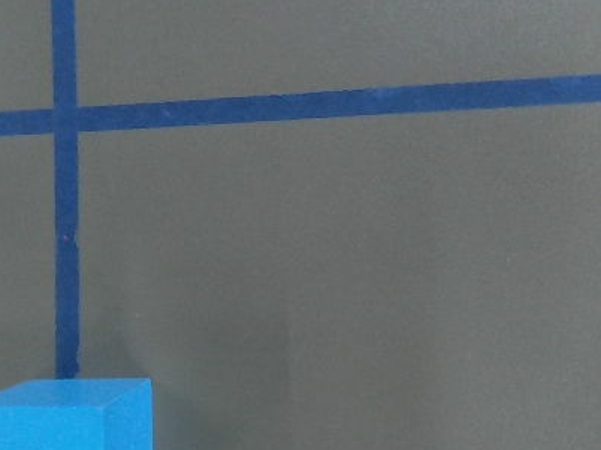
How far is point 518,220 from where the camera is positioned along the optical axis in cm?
25.2

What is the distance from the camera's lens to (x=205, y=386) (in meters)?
0.26

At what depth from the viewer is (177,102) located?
268 millimetres

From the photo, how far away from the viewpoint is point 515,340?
25.0 cm

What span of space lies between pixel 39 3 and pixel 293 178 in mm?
126

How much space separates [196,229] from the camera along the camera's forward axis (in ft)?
0.87

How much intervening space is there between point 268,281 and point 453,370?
75mm

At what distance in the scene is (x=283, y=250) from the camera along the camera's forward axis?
0.26 metres

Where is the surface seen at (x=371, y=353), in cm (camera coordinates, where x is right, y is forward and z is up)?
(2.6, 25.6, -4.8)

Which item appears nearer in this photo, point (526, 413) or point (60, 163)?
point (526, 413)

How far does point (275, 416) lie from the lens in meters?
0.26

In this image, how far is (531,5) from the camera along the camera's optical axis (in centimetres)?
25.4

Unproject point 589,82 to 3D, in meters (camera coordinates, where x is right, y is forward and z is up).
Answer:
(0.104, 0.251, 0.051)

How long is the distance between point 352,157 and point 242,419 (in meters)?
0.11

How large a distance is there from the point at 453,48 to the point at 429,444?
0.14m

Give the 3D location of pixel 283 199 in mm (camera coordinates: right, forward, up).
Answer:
(-7, 262, 10)

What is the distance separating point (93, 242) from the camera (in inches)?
10.61

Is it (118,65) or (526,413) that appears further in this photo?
(118,65)

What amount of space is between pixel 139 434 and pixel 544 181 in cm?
17.3

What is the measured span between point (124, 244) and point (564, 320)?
0.17m
